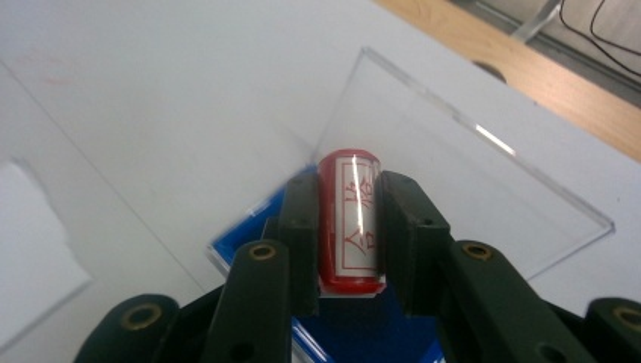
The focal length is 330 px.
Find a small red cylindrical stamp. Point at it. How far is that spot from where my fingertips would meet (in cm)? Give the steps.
Where the fingertips would meet: at (345, 200), depth ≈ 11.2 cm
Small red cylindrical stamp: at (349, 271), depth ≈ 8.7 cm
Ahead = object depth − fingertip depth = 8.7 − 11.2 = -2.5 cm
Right of the fingertips ≈ -0.1 cm
Down from the fingertips ≈ 1.7 cm
Straight-line distance = √(ahead² + right² + down²) = √((-2.5)² + (-0.1)² + 1.7²) = 3.0 cm
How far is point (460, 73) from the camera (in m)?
0.301
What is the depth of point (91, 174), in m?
0.223
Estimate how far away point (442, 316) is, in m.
0.073
